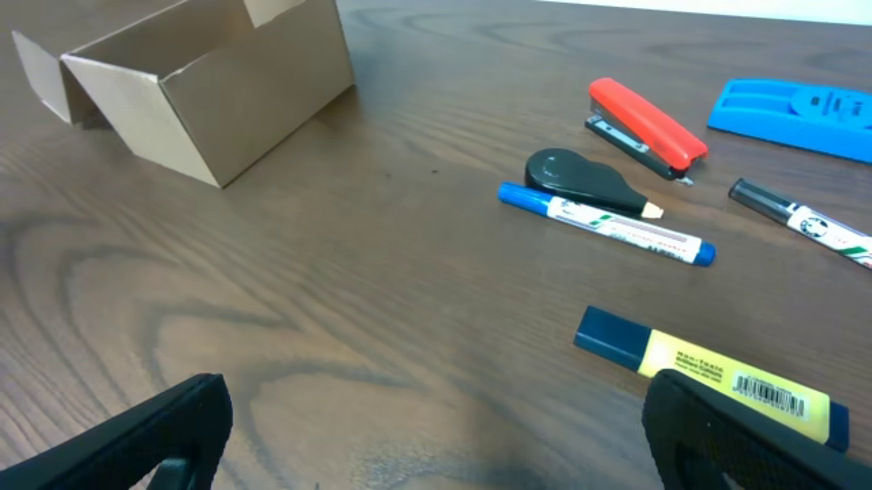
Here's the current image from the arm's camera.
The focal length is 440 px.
If I want to set a napkin beside the red stapler on the side facing the blue whiteboard duster, which side of the red stapler is that in the image, left or right? Answer: right
If a cover slid in from the right edge of the image, would the blue whiteboard duster be hidden before or after the red stapler? Answer: before
